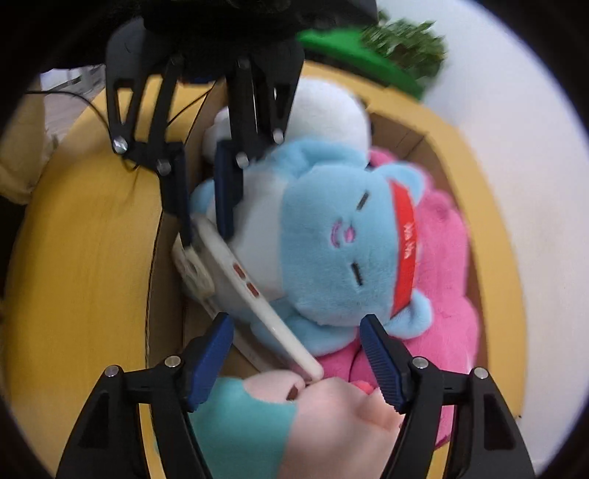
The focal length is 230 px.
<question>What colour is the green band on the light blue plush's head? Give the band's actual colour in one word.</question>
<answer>Red</answer>
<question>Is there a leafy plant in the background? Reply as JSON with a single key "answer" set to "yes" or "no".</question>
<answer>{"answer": "yes"}</answer>
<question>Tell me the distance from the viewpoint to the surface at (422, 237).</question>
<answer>Somewhere near 21.3 cm.</answer>
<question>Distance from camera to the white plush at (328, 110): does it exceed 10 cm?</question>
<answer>Yes.</answer>
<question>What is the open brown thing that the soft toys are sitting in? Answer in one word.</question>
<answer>Box</answer>
